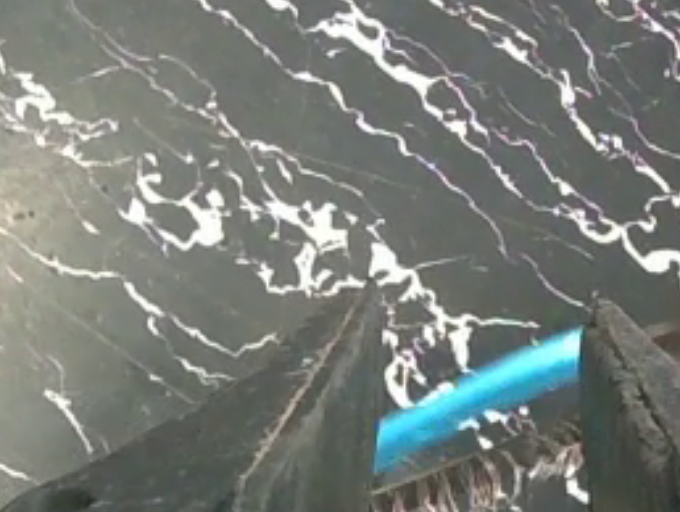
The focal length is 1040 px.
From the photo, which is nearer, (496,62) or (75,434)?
(75,434)

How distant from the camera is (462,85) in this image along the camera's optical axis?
52.3cm

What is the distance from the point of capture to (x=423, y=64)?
51.5cm

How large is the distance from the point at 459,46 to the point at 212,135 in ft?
0.49

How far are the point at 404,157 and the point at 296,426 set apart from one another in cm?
40.4

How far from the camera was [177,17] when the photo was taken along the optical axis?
0.46 meters

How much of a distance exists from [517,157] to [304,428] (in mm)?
446

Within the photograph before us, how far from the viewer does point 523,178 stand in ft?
1.72

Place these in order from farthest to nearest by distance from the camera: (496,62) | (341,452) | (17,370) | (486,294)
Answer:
(496,62), (486,294), (17,370), (341,452)

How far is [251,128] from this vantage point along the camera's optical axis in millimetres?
461

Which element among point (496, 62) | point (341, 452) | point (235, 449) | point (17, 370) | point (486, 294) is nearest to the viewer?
point (235, 449)

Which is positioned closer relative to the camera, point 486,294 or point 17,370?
point 17,370

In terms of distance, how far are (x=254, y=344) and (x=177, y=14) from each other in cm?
14.8

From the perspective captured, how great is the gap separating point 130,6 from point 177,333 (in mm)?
142

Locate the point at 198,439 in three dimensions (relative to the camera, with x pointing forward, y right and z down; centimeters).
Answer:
(9.5, -1.2, 1.6)

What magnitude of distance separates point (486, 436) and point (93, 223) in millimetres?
195

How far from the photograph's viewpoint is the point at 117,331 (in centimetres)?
41.2

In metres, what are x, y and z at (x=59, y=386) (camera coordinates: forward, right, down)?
(0.397, -0.100, 0.047)

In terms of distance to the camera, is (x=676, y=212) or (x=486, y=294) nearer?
(x=486, y=294)

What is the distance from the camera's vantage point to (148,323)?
0.42 m

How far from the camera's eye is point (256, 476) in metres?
0.08

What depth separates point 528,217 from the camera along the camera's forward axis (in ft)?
1.71

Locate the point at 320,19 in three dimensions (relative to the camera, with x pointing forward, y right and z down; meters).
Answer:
(0.493, -0.009, -0.113)
